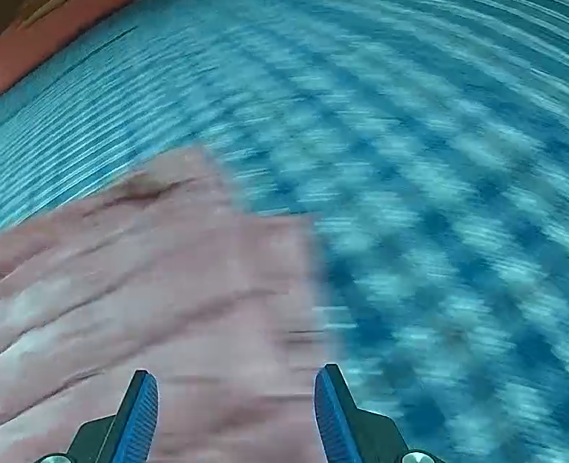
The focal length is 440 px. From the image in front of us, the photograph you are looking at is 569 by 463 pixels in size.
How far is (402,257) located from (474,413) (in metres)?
0.091

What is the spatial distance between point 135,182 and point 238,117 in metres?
0.115

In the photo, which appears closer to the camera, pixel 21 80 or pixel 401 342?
pixel 401 342

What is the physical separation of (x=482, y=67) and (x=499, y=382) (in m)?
0.259

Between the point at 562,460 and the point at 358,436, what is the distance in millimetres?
114

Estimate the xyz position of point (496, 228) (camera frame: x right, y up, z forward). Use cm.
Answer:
(11.2, 0.3, 21.5)

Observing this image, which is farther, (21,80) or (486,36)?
(21,80)

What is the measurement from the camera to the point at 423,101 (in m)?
0.312

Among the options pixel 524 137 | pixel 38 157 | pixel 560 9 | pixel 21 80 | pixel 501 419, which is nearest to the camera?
pixel 501 419

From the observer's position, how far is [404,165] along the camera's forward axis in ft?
0.892

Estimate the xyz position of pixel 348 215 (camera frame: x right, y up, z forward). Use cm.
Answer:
(3.8, 1.0, 26.1)

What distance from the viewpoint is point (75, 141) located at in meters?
0.545

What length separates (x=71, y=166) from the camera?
19.39 inches

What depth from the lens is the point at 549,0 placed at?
36.5cm

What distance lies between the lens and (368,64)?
379 mm

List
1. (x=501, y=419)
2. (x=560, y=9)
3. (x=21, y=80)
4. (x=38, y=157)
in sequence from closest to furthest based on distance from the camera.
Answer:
(x=501, y=419)
(x=560, y=9)
(x=38, y=157)
(x=21, y=80)

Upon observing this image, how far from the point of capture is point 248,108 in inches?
15.74

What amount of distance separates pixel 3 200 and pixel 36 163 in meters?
0.070

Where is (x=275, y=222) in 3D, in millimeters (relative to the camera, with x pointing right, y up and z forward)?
(-5, 5, 269)

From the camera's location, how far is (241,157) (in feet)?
1.132

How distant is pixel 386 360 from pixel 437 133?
0.538 feet

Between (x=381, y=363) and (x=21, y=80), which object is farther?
(x=21, y=80)

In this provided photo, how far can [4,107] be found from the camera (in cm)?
102.1
